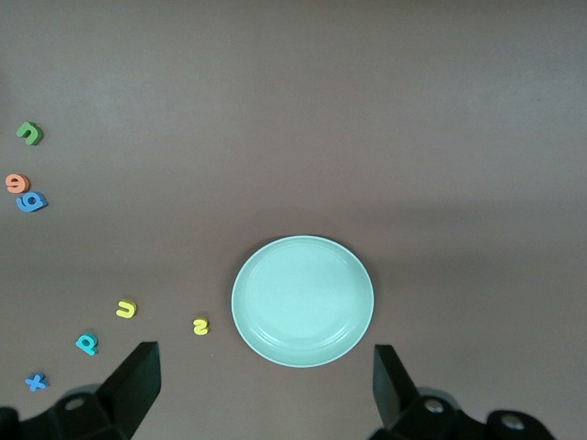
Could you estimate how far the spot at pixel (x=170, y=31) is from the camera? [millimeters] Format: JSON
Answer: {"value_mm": 452}
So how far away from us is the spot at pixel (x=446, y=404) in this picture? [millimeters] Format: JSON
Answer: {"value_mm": 103}
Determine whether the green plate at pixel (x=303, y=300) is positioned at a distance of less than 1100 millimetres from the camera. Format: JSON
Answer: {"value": true}
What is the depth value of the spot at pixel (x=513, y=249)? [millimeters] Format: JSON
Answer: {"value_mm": 511}
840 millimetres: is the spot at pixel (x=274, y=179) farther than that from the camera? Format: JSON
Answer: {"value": false}
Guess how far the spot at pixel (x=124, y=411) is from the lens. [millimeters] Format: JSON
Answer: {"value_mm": 118}
